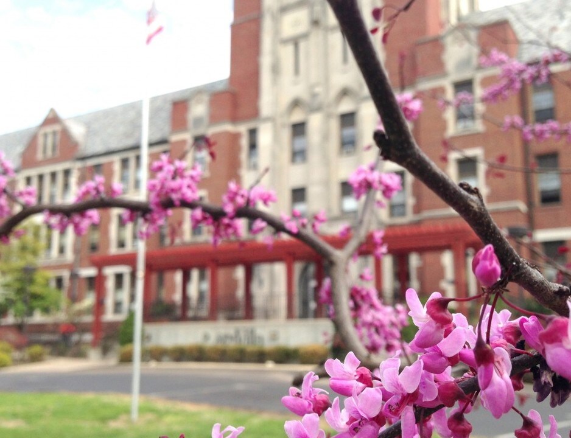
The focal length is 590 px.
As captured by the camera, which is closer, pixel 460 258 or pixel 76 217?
pixel 76 217

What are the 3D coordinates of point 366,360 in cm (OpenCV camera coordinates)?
(46, 80, 332)

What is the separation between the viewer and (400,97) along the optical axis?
5160 mm

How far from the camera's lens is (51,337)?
1329 inches

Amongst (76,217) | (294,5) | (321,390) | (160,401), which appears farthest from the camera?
(294,5)

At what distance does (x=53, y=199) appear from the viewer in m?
37.8

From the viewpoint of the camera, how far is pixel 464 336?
0.90 metres

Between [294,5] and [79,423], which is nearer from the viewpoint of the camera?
[79,423]

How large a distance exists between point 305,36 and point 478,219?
30.1 metres

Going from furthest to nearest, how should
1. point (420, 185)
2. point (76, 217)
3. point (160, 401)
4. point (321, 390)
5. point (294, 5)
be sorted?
1. point (294, 5)
2. point (420, 185)
3. point (160, 401)
4. point (76, 217)
5. point (321, 390)

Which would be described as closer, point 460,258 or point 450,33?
point 460,258

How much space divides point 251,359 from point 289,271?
4.04 m

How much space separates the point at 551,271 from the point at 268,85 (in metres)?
16.6

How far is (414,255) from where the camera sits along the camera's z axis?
25.0 meters

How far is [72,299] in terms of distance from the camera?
3531 centimetres

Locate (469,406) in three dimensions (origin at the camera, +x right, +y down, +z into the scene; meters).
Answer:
(0.34, 0.35, 1.08)

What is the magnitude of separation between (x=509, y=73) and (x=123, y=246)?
2914 cm

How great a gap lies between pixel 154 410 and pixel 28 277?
864 inches

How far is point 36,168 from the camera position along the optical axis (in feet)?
128

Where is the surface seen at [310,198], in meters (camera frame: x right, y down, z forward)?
(1.22, -1.01, 28.28)

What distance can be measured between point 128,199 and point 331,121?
2428 cm

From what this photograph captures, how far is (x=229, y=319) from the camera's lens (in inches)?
1115

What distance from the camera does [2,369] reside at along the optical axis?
2534cm
